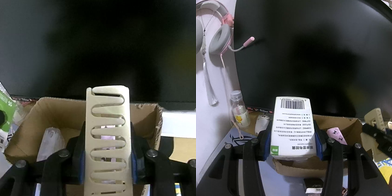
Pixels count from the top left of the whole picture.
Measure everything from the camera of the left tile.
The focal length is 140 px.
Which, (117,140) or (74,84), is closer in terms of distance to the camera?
(117,140)

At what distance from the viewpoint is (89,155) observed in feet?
0.285

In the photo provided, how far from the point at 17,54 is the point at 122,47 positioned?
0.188 meters

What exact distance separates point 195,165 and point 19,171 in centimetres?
9.8

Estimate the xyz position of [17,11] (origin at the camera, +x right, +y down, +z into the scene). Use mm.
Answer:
(-121, -122, 157)

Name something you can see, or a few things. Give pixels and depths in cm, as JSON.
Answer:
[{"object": "white card", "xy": [184, 123], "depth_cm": 22.6}]

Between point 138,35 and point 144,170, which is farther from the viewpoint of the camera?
point 138,35

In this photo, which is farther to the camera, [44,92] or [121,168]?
[44,92]

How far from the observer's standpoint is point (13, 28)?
181 mm

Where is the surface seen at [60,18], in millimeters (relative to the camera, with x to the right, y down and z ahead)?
(-49, -98, 155)

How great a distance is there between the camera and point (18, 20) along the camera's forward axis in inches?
6.63

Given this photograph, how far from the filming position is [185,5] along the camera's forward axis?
10.1cm

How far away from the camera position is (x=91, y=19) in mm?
147

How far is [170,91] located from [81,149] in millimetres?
158

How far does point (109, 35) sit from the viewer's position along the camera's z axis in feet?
0.511

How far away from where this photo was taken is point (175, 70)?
0.162 m

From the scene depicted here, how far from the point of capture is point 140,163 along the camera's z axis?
0.073 meters

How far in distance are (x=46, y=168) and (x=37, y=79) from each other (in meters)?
0.222
